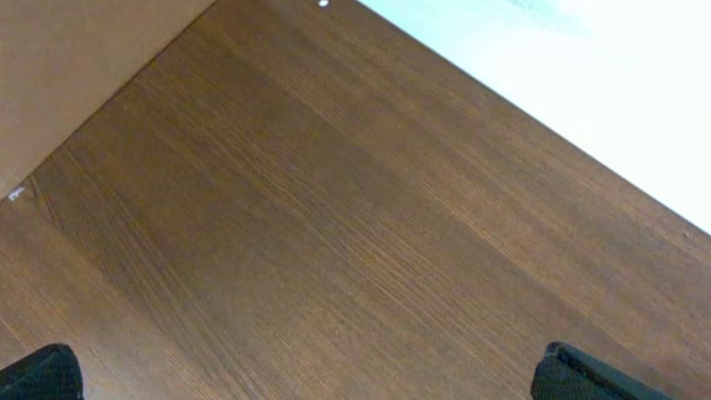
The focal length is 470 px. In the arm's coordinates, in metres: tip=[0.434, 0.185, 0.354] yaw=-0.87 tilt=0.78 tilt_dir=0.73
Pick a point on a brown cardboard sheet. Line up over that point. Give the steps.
Brown cardboard sheet: pixel (10, 25)
Going straight down, the gripper lands at: (323, 361)
Offset right in the image ≈ -0.266 m
Offset up in the image ≈ 0.265 m
Image right, in the arm's axes = (cos(yaw), sin(yaw)) = (cos(-0.87), sin(-0.87)) = (0.645, -0.764)
Image up, in the arm's axes = (-sin(yaw), cos(yaw)) = (0.764, 0.645)
Move = offset right * image right + offset up * image up = -0.266 * (0.645, -0.764) + 0.265 * (0.764, 0.645) = (0.031, 0.374) m
New position = tip + move = (0.434, 0.185) + (0.031, 0.374) = (0.465, 0.559) m
Length of the move = sqrt(0.031^2 + 0.374^2) = 0.375 m
Lined up before moving (within 0.02 m)? 0.375 >= 0.02, so no
